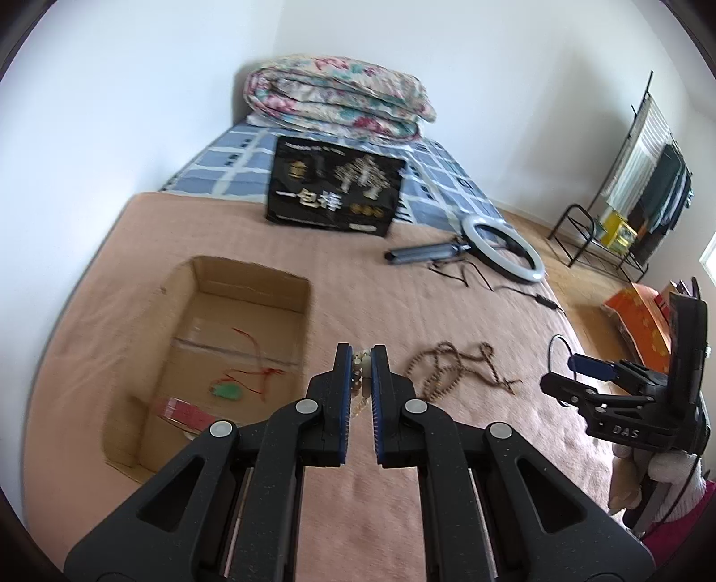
I want to know how far the surface at (x=581, y=229) is from the open cardboard box at (x=249, y=286). Tell me briefly.
About 209.1 cm.

I want to know how far the surface at (x=368, y=393) is from the surface at (x=430, y=266). Tell me briefly.
About 41.8 cm.

I want to know how far the metal rack at (x=572, y=260) is from the surface at (x=537, y=237). Tell me briefly.
About 32.1 cm.

I want to know how far the surface at (x=522, y=241) is from the surface at (x=192, y=198). Tell me briefly.
About 81.9 cm.

Compare the open cardboard box at (x=249, y=286) with the metal rack at (x=572, y=260): which one is closer to the camera? Tell me briefly.
The open cardboard box, by the look of it.

